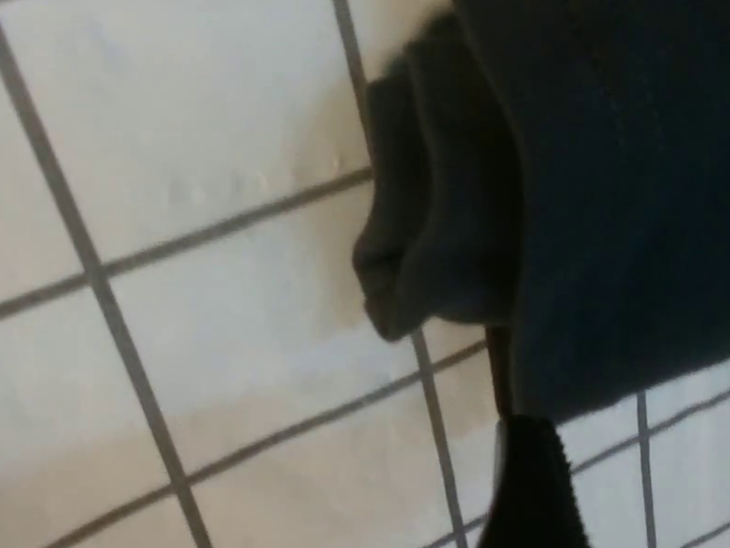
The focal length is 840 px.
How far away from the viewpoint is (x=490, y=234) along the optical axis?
0.450 feet

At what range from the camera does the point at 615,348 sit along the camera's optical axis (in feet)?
0.504

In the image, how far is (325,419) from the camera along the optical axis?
14.9 cm

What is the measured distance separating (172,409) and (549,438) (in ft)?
0.203

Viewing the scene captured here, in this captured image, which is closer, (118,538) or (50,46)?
(50,46)

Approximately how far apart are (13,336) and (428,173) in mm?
66

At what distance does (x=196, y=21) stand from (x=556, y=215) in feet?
0.209

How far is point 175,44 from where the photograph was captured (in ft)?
0.382

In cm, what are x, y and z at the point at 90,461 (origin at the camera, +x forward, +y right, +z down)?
(13.3, -4.3, 2.9)

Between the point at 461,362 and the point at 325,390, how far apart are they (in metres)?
0.027

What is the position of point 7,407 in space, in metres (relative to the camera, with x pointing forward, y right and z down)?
(0.125, -0.052, 0.019)

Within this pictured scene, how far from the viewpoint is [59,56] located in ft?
0.365

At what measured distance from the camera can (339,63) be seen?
127 mm

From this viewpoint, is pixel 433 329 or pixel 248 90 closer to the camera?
pixel 248 90

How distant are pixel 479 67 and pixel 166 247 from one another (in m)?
0.055

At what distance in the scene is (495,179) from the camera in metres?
0.135

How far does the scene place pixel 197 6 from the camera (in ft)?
0.380

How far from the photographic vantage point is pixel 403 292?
13.9cm

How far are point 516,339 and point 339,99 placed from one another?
52 mm

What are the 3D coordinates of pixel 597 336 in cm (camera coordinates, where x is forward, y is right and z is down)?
(15.1, 4.2, 1.1)

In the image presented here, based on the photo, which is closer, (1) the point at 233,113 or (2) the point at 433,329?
(1) the point at 233,113
